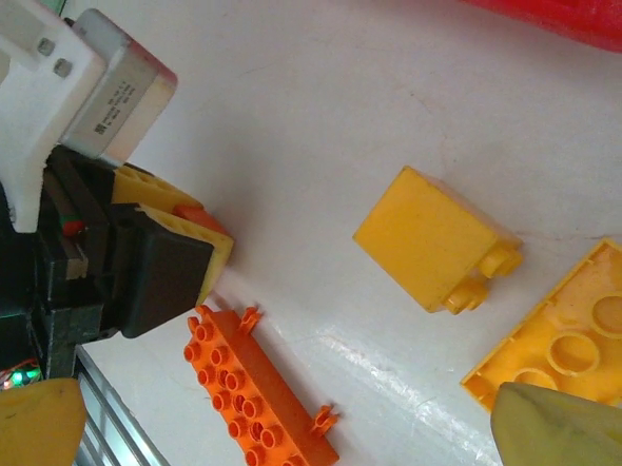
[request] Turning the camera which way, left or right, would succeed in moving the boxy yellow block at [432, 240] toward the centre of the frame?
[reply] right
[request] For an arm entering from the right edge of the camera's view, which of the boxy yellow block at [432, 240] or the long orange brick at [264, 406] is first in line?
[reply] the boxy yellow block
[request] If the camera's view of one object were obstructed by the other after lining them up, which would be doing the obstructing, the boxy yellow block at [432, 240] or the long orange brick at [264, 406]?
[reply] the boxy yellow block
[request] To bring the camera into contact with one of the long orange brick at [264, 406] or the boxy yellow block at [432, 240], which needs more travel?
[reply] the long orange brick
